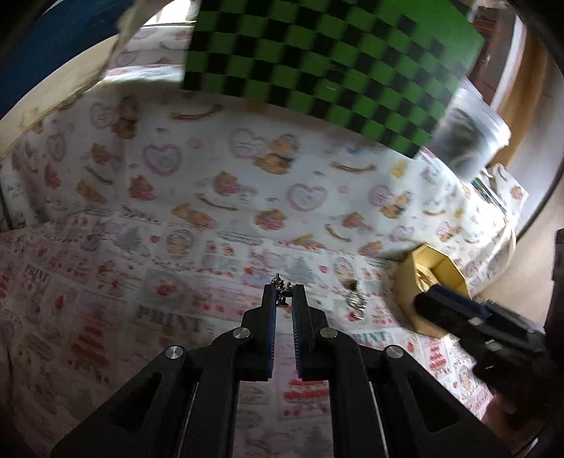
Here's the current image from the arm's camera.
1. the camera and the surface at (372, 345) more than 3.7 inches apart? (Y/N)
Y
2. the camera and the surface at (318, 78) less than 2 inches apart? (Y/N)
N
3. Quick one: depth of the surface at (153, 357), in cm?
11.8 centimetres
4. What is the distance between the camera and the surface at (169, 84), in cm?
11.2 centimetres
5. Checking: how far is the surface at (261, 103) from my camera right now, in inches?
5.1 inches
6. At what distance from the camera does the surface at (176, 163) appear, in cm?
15.9 centimetres
